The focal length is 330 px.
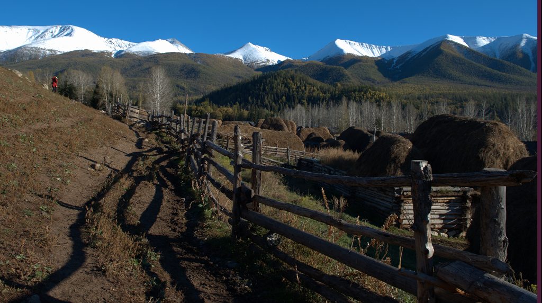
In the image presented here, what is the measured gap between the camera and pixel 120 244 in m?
4.53

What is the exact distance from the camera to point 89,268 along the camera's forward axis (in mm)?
3922

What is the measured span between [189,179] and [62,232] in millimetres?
5402

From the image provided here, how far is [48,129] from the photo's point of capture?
11352 mm

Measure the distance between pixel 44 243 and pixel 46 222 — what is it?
1.03 m

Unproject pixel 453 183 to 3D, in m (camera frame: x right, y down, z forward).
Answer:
(1.47, 0.25, 2.66)

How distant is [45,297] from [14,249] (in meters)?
1.10

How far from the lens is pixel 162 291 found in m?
3.78

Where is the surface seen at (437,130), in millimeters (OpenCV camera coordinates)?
(7923, -995, 15727)

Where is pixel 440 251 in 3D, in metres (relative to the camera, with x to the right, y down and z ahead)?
(1.50, 0.89, 2.94)

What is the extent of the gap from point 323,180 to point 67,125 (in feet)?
42.0

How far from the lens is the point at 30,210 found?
539cm

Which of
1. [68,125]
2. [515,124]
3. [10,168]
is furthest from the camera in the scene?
[515,124]

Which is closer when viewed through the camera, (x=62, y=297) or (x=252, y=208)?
(x=62, y=297)

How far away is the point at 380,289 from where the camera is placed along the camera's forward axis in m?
3.52

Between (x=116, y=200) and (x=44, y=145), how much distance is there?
4492 mm

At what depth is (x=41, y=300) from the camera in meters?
3.11

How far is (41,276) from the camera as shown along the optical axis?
3.48m

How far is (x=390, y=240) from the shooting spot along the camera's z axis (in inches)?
127

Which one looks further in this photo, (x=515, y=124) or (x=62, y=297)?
(x=515, y=124)

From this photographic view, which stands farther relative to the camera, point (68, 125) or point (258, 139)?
point (68, 125)

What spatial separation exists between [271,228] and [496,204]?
3106 mm

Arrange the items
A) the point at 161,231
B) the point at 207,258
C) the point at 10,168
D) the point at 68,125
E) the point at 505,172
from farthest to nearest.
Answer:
the point at 68,125 > the point at 10,168 > the point at 161,231 > the point at 207,258 > the point at 505,172
